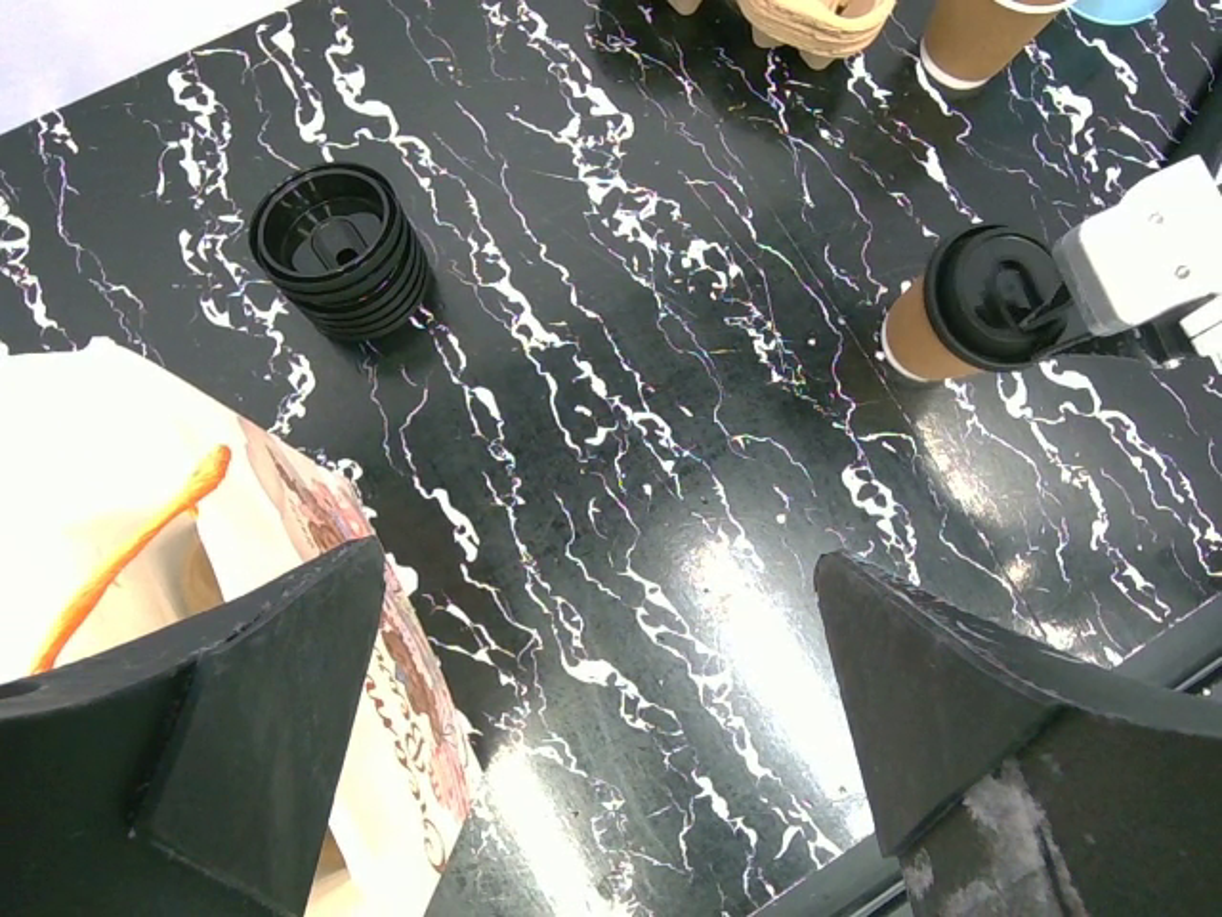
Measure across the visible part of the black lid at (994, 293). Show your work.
True size ≈ 8.0 cm
Edges: (994, 226), (994, 369)
Apparent size = 369 − 226 = 143 px
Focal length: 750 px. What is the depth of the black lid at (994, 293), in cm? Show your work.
Distance from the camera = focal length × true size ÷ apparent size = 750 × 8.0 ÷ 143 = 42.0 cm
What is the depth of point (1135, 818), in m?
0.062
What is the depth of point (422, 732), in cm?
33.0
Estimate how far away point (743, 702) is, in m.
0.473
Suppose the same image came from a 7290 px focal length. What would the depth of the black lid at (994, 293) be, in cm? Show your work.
Distance from the camera = focal length × true size ÷ apparent size = 7290 × 8.0 ÷ 143 = 407.8 cm
